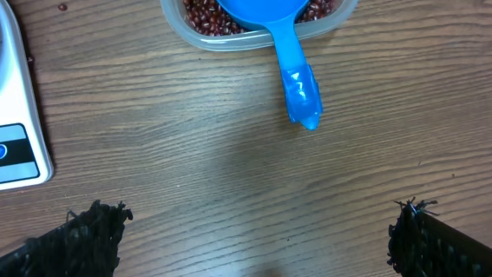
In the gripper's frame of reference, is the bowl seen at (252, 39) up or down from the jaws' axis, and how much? Up: 37 mm
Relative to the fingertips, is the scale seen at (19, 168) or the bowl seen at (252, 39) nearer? The bowl
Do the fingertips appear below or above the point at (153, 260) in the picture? Above
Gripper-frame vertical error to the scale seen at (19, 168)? Down: 82 mm
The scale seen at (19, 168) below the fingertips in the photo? No
